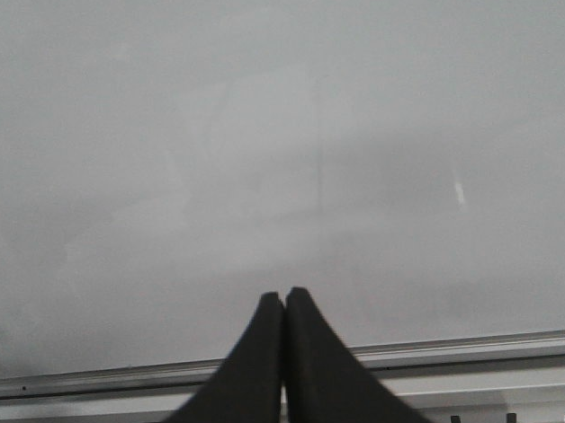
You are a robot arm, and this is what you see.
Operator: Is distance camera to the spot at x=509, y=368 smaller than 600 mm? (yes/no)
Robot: yes
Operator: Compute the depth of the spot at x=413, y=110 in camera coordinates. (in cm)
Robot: 22.6 cm
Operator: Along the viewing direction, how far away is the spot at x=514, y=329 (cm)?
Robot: 31.1 cm
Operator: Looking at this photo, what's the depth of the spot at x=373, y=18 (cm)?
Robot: 20.8 cm
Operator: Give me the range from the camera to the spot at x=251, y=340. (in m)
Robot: 0.088 m
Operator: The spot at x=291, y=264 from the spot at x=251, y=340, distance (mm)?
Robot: 202 mm
